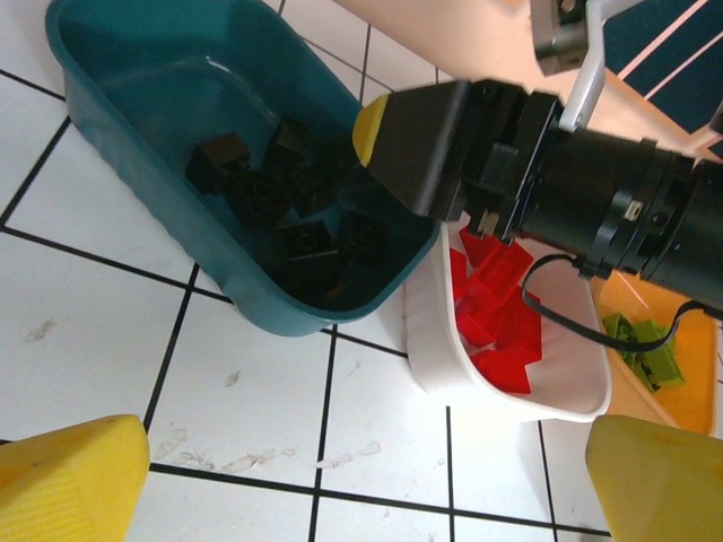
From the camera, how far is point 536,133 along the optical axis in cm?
17.6

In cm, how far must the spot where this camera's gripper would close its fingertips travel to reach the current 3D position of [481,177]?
13.1

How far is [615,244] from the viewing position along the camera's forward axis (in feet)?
0.612

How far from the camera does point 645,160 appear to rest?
0.586ft

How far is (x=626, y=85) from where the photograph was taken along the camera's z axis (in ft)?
1.887

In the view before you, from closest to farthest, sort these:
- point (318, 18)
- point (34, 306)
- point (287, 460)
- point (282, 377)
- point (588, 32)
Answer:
point (588, 32)
point (34, 306)
point (287, 460)
point (282, 377)
point (318, 18)

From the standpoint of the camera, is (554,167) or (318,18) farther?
(318,18)

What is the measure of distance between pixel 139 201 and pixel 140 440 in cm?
22.1

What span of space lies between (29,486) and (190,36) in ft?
1.112

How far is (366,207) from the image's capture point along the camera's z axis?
0.359 metres

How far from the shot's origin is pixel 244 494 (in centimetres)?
23.5

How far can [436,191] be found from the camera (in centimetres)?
20.3

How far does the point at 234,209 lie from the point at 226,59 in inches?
5.34

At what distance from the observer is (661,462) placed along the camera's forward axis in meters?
0.073

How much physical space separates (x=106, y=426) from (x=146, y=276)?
19.4 cm

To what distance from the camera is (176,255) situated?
27.4 cm

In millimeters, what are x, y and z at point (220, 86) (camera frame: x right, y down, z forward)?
(-108, -146, 347)

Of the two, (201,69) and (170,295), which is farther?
(201,69)

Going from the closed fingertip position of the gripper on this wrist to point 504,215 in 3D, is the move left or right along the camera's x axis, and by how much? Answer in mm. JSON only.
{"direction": "right", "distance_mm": 60}

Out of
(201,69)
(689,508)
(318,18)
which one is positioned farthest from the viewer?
(318,18)

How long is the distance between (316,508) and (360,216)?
0.648 ft

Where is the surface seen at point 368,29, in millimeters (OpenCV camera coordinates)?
(11, -283, 516)

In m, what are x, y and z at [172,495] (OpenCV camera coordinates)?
(-0.092, 0.109, 0.218)

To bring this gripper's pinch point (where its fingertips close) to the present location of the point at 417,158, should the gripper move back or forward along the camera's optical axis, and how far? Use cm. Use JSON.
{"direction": "forward", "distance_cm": 10.7}

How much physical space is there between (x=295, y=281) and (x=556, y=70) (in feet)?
0.603

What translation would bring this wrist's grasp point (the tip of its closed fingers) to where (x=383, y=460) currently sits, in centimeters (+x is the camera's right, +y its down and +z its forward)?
(1.4, 8.5, 19.2)

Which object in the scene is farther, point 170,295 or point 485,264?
point 485,264
